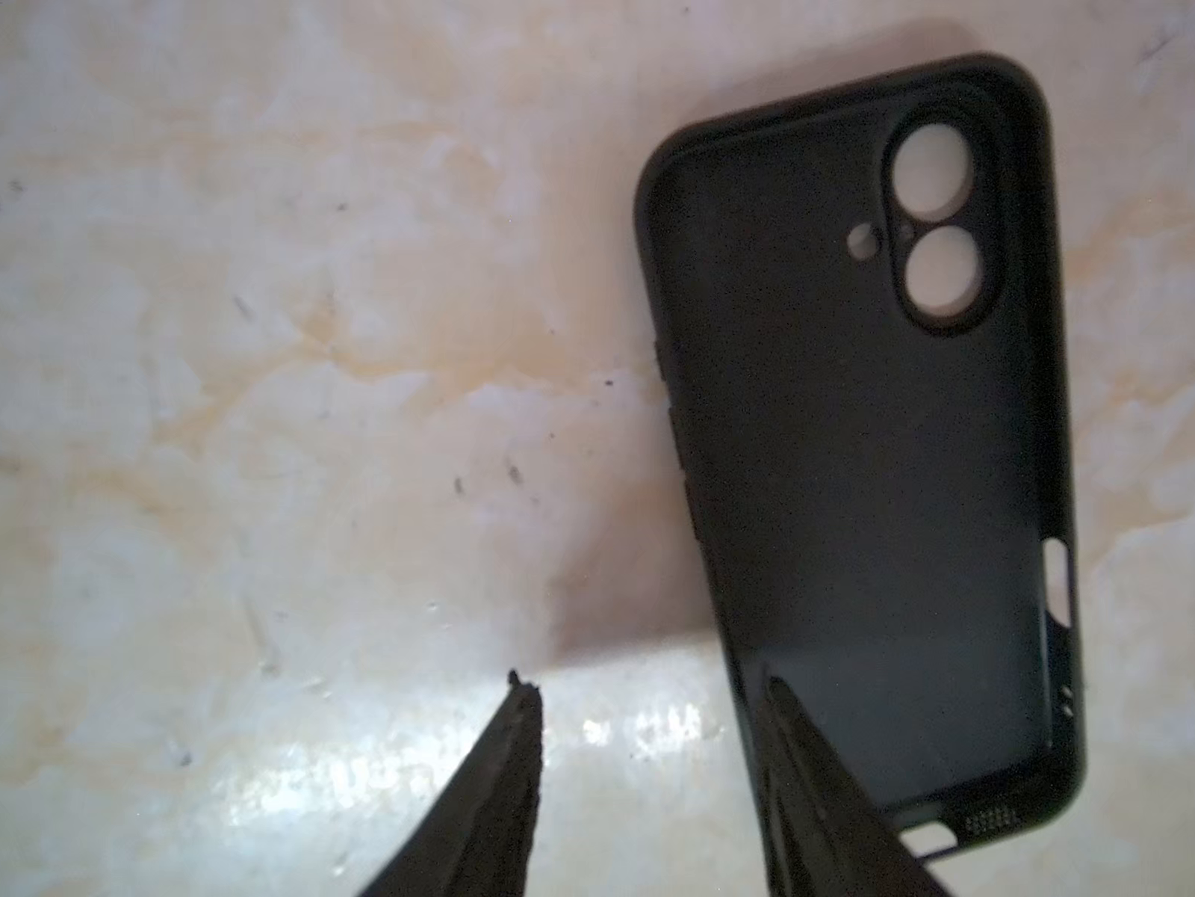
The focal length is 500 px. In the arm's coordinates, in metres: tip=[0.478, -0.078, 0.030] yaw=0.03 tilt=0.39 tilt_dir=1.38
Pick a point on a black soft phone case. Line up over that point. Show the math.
Black soft phone case: at (866, 465)
Going straight down, the gripper lands at: (635, 678)
Gap right in the image: about 0.046 m
Gap up in the image: about 0.045 m
Image right, in the arm's axes = (cos(yaw), sin(yaw)) = (cos(0.03), sin(0.03)) = (1.000, 0.030)
Image up, in the arm's axes = (-sin(yaw), cos(yaw)) = (-0.030, 1.000)
Move = gap right * image right + gap up * image up = 0.046 * (1.000, 0.030) + 0.045 * (-0.030, 1.000) = (0.045, 0.046) m
New position = tip + move = (0.478, -0.078) + (0.045, 0.046) = (0.523, -0.032) m
Length of the move = sqrt(0.045^2 + 0.046^2) = 0.064 m
Lined up to begin with (within 0.02 m)? 0.064 >= 0.02, so no
